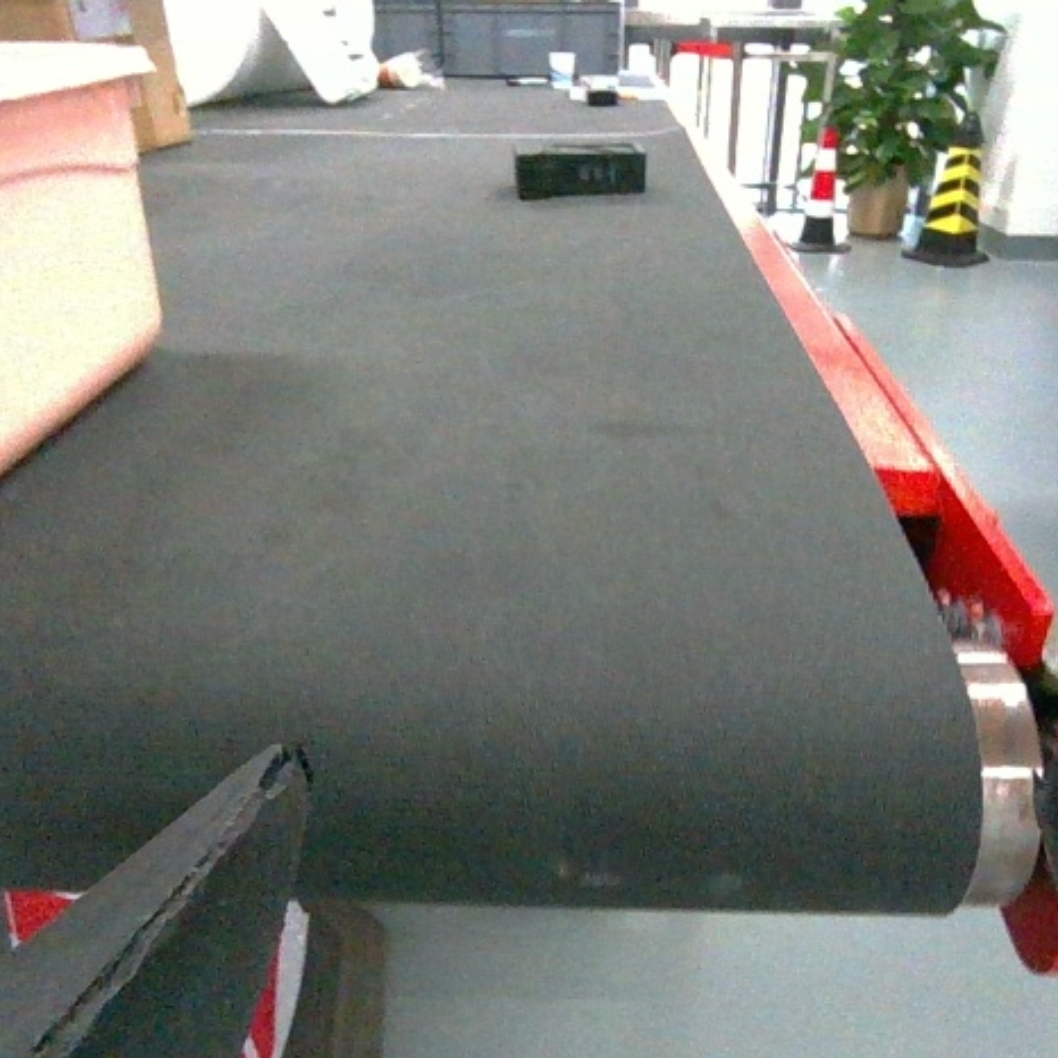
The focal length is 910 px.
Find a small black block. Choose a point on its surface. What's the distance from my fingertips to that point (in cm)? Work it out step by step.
Where the fingertips would meet: at (665, 768), depth ≈ 10.1 cm
Small black block: at (582, 166), depth ≈ 95.1 cm
Ahead = object depth − fingertip depth = 95.1 − 10.1 = 85.0 cm
Right of the fingertips ≈ -1.1 cm
Down from the fingertips ≈ -44.1 cm
Total distance = √(ahead² + right² + down²) = √(85.0² + (-1.1)² + (-44.1)²) = 95.8 cm
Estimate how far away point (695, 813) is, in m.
0.26
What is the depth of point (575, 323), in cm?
57.1
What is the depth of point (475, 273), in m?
0.68
